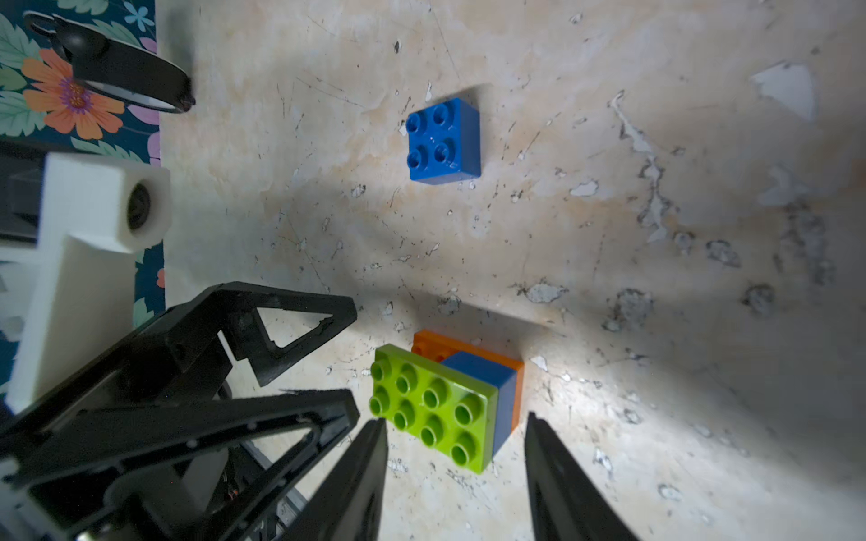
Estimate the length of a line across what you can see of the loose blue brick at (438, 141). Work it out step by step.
Real span ~ 3.4 cm
Endpoints: (408, 143), (479, 139)
Span in pixels = sqrt((479 - 408)**2 + (143 - 139)**2) = 71 px
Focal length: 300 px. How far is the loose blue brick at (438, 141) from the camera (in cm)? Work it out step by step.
Distance from the camera = focal length * real span / span in pixels = 300 * 3.4 / 71 = 14.4 cm
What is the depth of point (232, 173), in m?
0.306
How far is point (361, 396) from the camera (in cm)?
21.5
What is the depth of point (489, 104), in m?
0.146
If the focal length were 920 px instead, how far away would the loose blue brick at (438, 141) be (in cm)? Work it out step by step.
Distance from the camera = focal length * real span / span in pixels = 920 * 3.4 / 71 = 44.1 cm
